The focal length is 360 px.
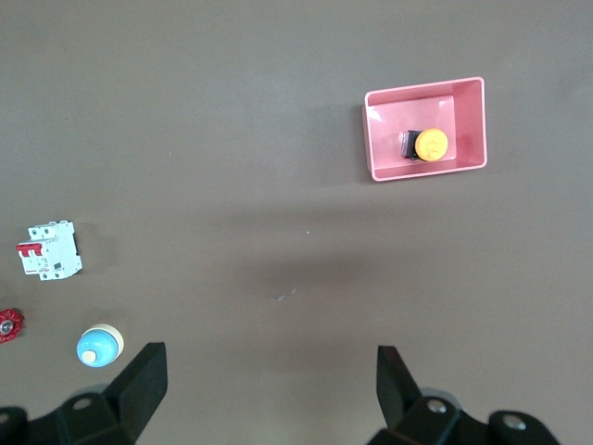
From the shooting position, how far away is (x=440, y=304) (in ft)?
1.818

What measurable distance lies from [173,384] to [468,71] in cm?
65.2

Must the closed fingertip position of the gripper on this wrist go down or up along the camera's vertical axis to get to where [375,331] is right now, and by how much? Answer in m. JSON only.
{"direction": "down", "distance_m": 0.110}

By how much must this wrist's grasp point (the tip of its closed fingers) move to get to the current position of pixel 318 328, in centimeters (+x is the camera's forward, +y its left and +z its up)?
(40.0, -4.1, -10.5)

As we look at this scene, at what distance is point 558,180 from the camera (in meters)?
0.517

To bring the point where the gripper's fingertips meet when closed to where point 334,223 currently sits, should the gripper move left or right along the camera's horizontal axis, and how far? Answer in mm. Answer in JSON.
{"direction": "right", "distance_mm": 64}

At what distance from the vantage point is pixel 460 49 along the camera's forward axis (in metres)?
0.485

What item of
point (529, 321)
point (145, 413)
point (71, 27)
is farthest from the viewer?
point (529, 321)

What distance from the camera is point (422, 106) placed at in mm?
498

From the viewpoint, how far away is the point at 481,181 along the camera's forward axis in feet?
1.700

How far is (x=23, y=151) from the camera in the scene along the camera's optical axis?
51.5 centimetres

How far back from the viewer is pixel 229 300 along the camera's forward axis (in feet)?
1.825

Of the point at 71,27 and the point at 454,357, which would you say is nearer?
the point at 71,27

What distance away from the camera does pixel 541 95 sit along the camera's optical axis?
495 millimetres

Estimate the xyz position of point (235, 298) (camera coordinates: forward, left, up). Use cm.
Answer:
(55.5, 9.8, -11.5)

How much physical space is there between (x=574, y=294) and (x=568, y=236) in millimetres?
94

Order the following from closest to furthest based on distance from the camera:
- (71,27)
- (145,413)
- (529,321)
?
(145,413), (71,27), (529,321)

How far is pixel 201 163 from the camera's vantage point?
51.7 cm

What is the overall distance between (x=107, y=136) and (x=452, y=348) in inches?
24.21

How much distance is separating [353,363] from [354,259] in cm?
17.5

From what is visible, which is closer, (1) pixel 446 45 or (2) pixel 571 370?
(1) pixel 446 45

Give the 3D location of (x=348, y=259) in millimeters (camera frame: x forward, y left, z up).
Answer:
(542, -75, -53)

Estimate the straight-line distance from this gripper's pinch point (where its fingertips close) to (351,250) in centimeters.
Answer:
38.7

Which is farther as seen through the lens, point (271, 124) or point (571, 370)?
point (571, 370)

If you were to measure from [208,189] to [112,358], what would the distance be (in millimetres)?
299

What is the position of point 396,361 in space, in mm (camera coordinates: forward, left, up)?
(135, -37, -52)

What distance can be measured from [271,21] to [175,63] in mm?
143
